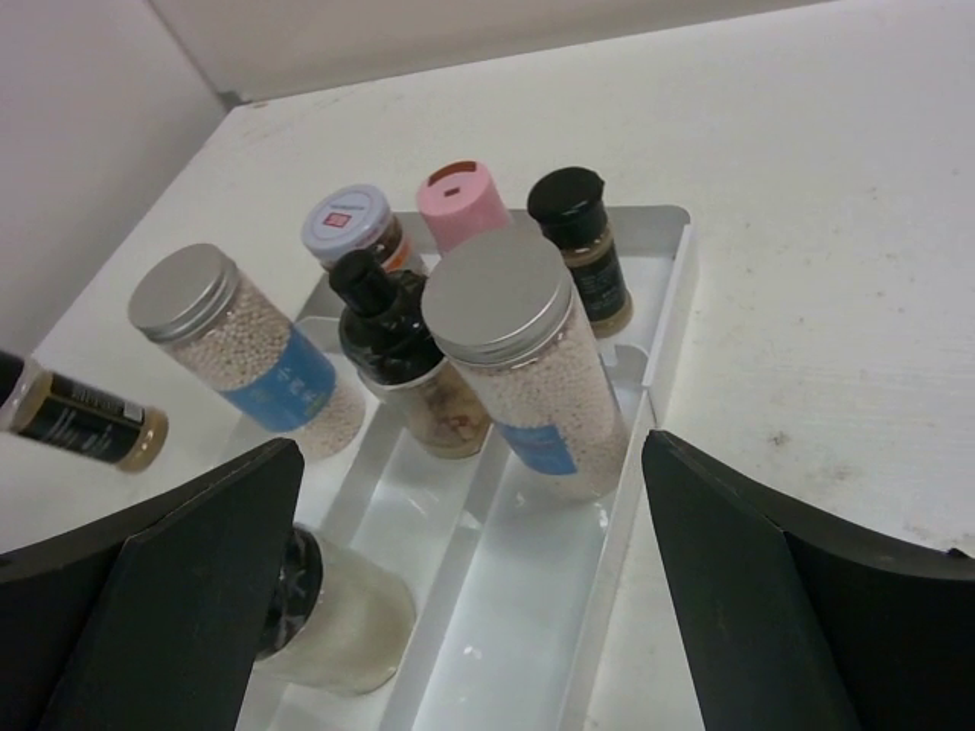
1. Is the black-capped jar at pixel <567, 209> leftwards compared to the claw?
No.
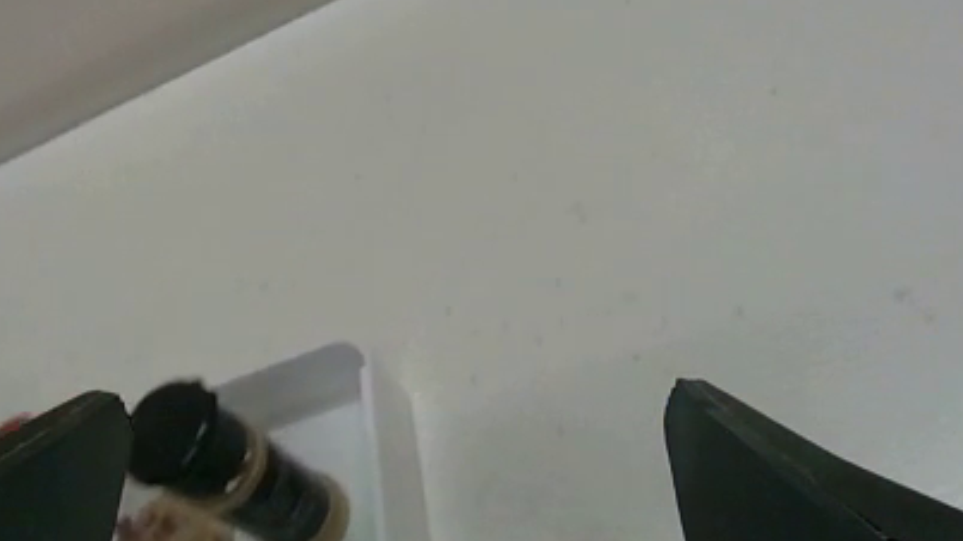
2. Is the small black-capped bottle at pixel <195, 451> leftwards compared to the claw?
Yes.
